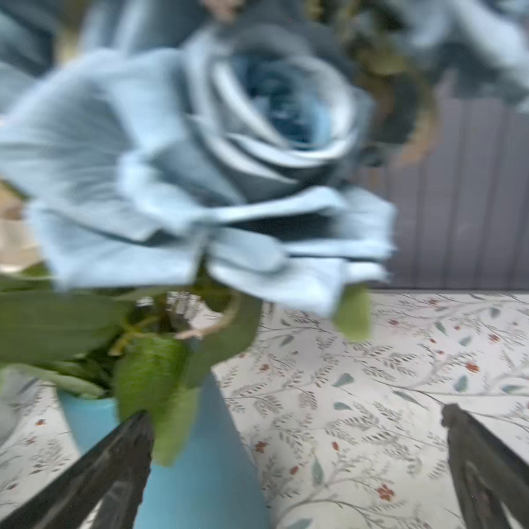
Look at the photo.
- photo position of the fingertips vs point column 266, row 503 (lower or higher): higher
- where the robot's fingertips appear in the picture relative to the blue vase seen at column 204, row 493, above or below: above
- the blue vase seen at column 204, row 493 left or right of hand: left
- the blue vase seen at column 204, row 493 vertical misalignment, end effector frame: down by 11.2 cm
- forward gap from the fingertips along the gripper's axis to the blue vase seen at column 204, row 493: 3.9 cm
